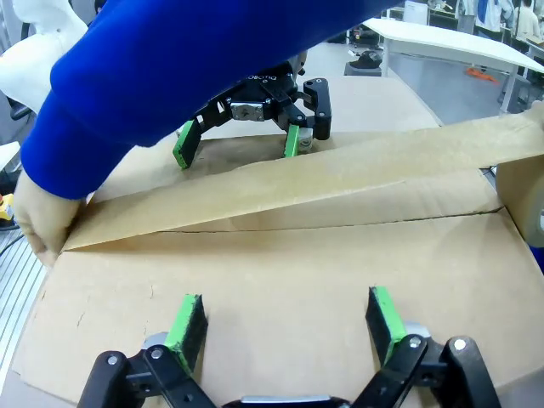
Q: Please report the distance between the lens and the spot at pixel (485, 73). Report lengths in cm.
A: 328.6
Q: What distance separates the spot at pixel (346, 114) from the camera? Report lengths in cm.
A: 53.5
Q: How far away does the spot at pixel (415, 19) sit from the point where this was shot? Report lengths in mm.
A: 3428
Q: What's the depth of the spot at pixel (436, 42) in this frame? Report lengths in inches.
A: 42.4
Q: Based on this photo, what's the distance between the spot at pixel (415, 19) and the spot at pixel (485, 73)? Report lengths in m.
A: 1.261
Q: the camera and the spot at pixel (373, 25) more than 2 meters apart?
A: No.
